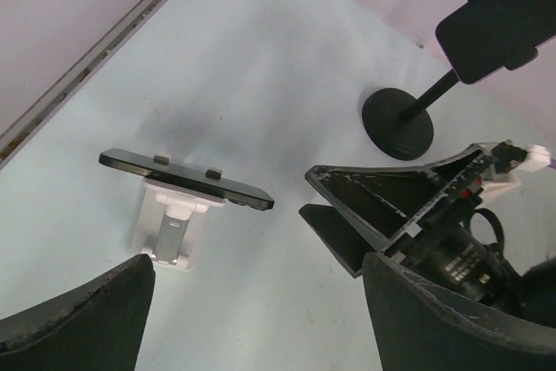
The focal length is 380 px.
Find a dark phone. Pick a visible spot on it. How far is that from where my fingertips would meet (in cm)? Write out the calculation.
Where the fingertips would meet: at (253, 260), depth ≈ 14.9 cm
Dark phone: at (172, 173), depth ≈ 30.6 cm
Ahead = object depth - fingertip depth = 30.6 - 14.9 = 15.7 cm
Right of the fingertips ≈ -6.8 cm
Down from the fingertips ≈ -5.0 cm
Total distance = sqrt(ahead^2 + right^2 + down^2) = sqrt(15.7^2 + (-6.8)^2 + (-5.0)^2) = 17.8 cm
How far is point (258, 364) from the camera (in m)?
0.379
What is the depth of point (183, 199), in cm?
30.5
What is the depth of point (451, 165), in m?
0.263
